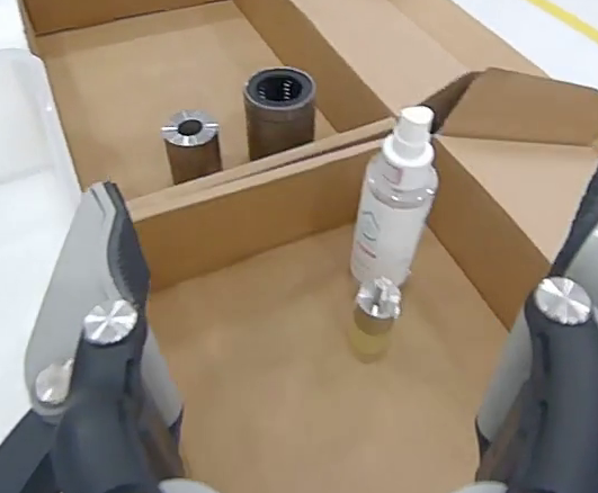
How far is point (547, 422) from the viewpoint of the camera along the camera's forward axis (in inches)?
2.86

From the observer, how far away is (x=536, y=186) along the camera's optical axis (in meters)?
0.35

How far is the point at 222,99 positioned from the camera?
0.47m

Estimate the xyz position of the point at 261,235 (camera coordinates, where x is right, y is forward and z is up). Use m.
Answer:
(-0.026, 0.364, 0.007)

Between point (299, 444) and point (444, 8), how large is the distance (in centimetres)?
52.7

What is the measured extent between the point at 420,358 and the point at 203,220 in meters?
0.15

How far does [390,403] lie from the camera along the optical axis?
316 millimetres

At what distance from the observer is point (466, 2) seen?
186.9 cm

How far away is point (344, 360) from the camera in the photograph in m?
0.33

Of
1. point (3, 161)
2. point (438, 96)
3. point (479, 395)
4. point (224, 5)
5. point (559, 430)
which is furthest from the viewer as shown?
point (224, 5)

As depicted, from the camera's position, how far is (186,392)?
31.9cm

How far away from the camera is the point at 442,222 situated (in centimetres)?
37.4

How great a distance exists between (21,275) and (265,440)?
19.3cm

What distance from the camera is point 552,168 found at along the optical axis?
388 millimetres

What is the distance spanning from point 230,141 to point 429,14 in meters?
0.33

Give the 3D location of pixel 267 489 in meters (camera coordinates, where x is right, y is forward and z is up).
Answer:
(-0.016, 0.289, -0.121)

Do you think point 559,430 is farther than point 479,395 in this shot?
No

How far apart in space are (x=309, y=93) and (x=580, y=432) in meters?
0.33

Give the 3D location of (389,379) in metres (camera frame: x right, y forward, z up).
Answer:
(0.052, 0.324, -0.078)

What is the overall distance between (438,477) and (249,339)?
0.13m

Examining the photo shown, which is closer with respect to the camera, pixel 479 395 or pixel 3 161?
pixel 479 395

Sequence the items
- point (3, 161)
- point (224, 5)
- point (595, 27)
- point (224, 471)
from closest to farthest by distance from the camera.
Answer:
point (224, 471), point (3, 161), point (224, 5), point (595, 27)
